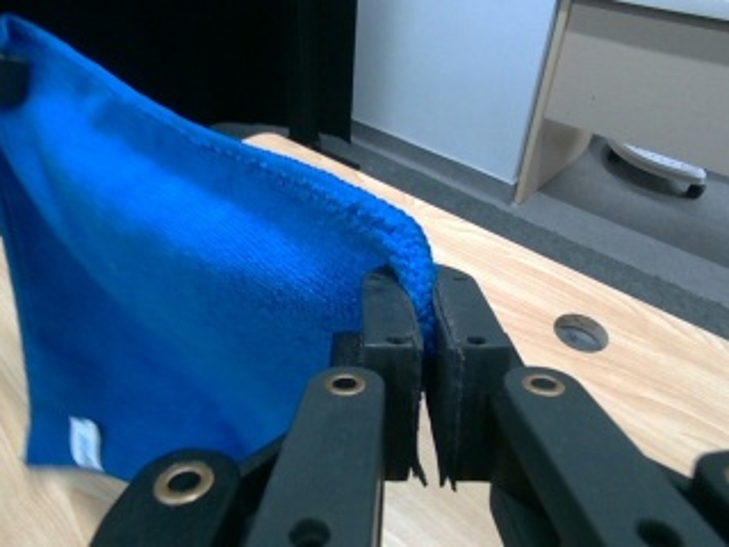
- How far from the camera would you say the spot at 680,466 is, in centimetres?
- 36.1 cm
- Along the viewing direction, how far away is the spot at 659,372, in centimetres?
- 42.9 cm
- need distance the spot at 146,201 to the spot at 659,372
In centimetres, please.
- 43.4 cm
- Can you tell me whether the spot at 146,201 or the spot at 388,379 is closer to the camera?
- The spot at 388,379
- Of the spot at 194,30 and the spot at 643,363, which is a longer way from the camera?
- The spot at 194,30
